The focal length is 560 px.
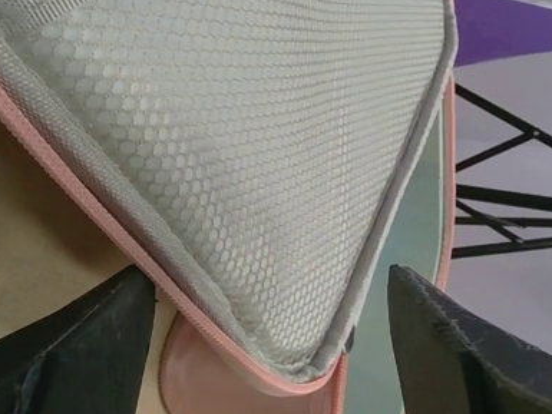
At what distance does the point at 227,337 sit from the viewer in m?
0.168

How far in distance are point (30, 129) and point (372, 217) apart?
157mm

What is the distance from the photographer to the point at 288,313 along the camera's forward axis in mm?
200

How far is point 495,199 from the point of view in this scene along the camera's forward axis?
68.8 centimetres

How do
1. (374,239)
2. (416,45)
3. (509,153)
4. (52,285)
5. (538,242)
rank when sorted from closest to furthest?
1. (52,285)
2. (374,239)
3. (416,45)
4. (538,242)
5. (509,153)

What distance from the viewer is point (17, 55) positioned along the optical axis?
116mm

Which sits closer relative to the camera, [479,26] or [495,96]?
[479,26]

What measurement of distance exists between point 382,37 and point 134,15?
131 mm

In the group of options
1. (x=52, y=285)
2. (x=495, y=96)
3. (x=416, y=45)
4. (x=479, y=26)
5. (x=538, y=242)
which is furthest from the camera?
(x=495, y=96)

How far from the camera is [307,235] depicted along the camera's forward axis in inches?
8.10

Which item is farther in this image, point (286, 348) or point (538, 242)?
point (538, 242)

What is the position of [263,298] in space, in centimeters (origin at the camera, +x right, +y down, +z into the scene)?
(-0.4, 3.0, 18.7)

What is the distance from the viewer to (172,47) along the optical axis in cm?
14.7

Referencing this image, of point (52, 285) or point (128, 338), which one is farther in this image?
point (52, 285)

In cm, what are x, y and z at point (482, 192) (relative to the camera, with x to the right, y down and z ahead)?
(26.1, -1.8, 69.5)

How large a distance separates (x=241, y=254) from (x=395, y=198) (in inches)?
3.90

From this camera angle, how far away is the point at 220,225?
0.166 meters

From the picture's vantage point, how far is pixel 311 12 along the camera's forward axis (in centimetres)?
19.6

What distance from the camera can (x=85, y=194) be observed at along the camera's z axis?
0.427ft

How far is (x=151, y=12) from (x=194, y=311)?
0.081 m

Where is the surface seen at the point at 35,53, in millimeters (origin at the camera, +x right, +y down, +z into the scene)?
(-51, -32, 118)

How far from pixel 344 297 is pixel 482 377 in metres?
0.152

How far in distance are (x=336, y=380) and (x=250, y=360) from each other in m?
0.054
